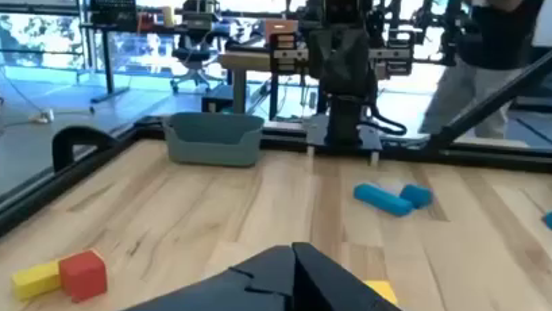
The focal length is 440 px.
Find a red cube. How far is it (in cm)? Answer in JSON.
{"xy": [80, 268], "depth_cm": 37.0}
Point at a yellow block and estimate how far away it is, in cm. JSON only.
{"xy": [38, 279], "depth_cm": 37.4}
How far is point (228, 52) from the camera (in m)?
2.043
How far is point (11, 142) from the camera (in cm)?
335.7
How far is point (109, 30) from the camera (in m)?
4.387
